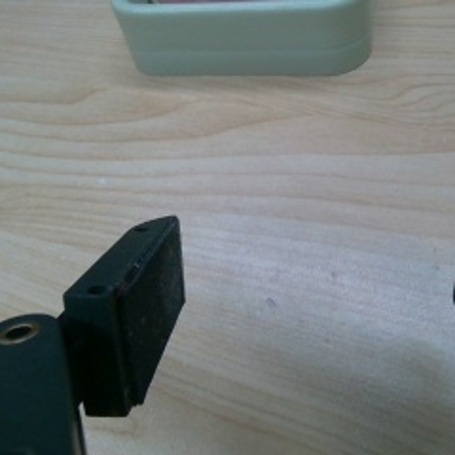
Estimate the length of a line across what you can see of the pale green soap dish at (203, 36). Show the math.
True size ≈ 11.4 cm
Edges: (126, 37), (370, 37)
Size in pixels = 370 − 126 = 244 px
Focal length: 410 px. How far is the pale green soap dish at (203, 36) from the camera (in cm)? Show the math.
Distance from the camera = focal length × true size ÷ size in pixels = 410 × 11.4 ÷ 244 = 19.2 cm
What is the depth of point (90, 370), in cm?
6.8
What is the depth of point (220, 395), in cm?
12.2
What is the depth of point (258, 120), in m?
0.181
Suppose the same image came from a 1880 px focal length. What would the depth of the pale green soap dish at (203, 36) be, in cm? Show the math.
Distance from the camera = focal length × true size ÷ size in pixels = 1880 × 11.4 ÷ 244 = 87.8 cm
